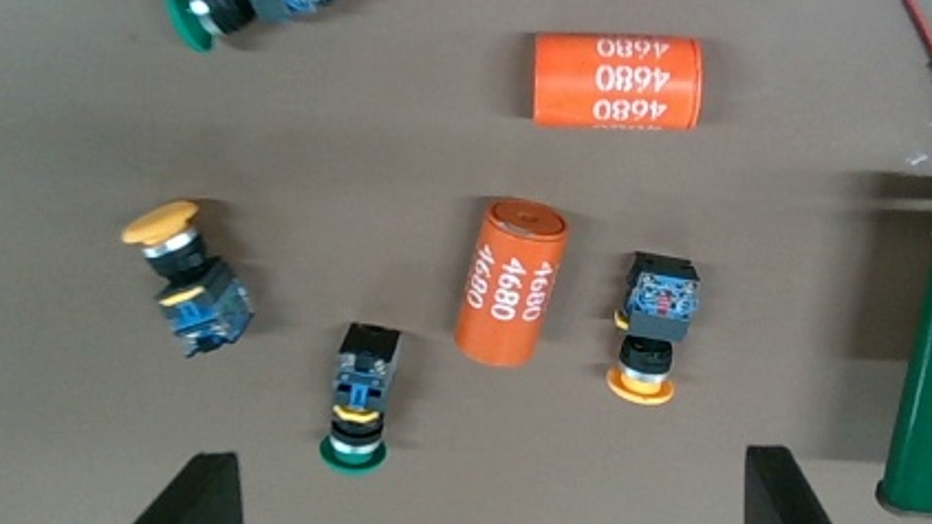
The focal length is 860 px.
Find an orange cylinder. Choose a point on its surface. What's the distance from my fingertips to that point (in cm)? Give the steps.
Where the fingertips would meet: pixel (500, 466), depth ≈ 16.4 cm
Orange cylinder: pixel (518, 249), depth ≈ 43.5 cm
Ahead = object depth − fingertip depth = 43.5 − 16.4 = 27.1 cm
Right of the fingertips ≈ -0.7 cm
Down from the fingertips ≈ -0.8 cm
Distance = √(ahead² + right² + down²) = √(27.1² + (-0.7)² + (-0.8)²) = 27.1 cm
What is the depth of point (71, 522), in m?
0.53
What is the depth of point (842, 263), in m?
0.49
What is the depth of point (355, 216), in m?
0.47
